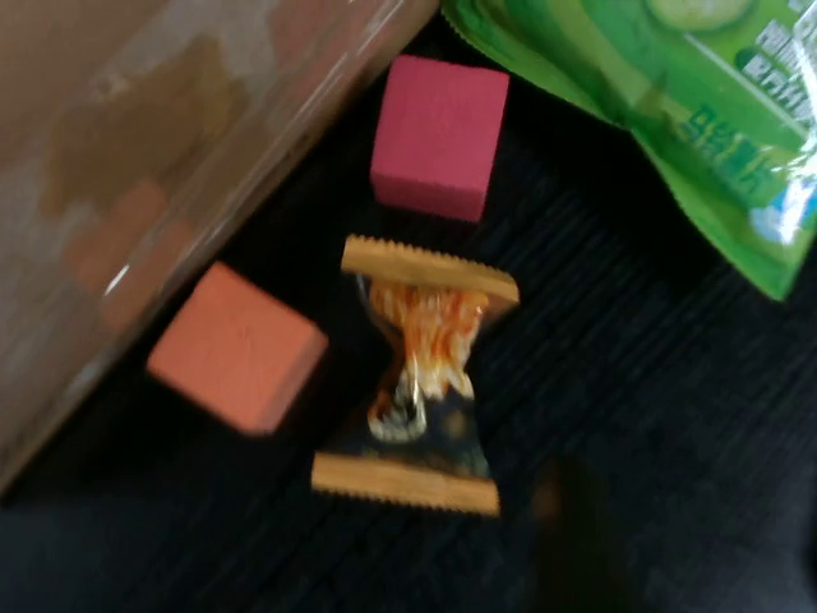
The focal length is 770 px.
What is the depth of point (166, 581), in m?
0.253
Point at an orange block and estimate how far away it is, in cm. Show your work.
Position in the image: (236, 346)
Endpoints: (178, 313), (299, 392)
Span in pixels = sqrt((299 - 178)^2 + (392 - 313)^2) = 145 px
Real span ≈ 4.3 cm
Distance = focal length * real span / span in pixels = 770 * 4.3 / 145 = 22.8 cm
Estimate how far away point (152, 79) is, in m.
0.157
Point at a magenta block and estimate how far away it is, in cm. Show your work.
Position in the image: (441, 136)
Endpoints: (422, 212), (452, 63)
Span in pixels = sqrt((452 - 422)^2 + (212 - 63)^2) = 152 px
Real span ≈ 5.0 cm
Distance = focal length * real span / span in pixels = 770 * 5.0 / 152 = 25.3 cm
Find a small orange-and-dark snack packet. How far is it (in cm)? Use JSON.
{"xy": [418, 376], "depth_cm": 21.7}
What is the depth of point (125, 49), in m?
0.145
